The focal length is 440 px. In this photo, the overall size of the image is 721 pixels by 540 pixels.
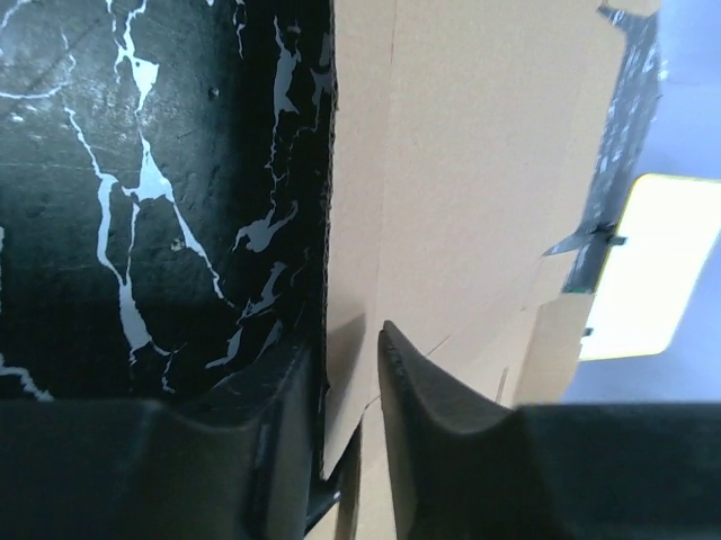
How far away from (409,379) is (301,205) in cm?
6.3

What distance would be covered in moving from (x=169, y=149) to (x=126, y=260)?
0.083 ft

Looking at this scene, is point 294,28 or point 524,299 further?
point 524,299

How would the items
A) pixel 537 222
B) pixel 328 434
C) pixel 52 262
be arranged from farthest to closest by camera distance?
1. pixel 537 222
2. pixel 328 434
3. pixel 52 262

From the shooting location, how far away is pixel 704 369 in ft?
2.482

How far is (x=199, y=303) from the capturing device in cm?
11.1

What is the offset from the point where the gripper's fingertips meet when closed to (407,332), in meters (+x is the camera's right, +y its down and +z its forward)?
(0.027, 0.009, 0.057)

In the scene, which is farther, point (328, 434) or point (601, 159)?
point (601, 159)

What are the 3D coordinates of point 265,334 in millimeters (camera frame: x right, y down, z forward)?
(-26, 19, 134)

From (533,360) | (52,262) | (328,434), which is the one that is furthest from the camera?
(533,360)

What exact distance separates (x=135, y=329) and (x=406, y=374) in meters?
0.061

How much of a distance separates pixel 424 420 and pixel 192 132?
0.076 metres

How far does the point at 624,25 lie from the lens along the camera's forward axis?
38.1 centimetres

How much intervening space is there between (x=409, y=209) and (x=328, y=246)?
58mm

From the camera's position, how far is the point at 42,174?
76mm

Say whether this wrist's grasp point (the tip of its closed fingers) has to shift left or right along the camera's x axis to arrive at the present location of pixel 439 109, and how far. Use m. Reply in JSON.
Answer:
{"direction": "right", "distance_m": 0.036}

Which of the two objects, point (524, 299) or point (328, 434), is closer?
point (328, 434)

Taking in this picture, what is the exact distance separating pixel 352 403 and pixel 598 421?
0.139 meters

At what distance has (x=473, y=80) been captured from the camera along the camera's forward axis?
7.28 inches

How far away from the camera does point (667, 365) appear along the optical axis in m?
0.784

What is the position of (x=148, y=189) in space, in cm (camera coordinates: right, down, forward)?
(-4.3, -1.7, 9.2)

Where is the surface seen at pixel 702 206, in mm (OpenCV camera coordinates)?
(513, -98, 639)

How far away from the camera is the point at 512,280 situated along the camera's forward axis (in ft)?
1.076

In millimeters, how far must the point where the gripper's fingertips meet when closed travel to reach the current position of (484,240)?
134

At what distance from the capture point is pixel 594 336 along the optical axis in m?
0.689

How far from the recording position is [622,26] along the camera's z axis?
1.223ft

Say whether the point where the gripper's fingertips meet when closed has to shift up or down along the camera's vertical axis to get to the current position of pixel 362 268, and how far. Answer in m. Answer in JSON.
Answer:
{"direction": "up", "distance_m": 0.020}
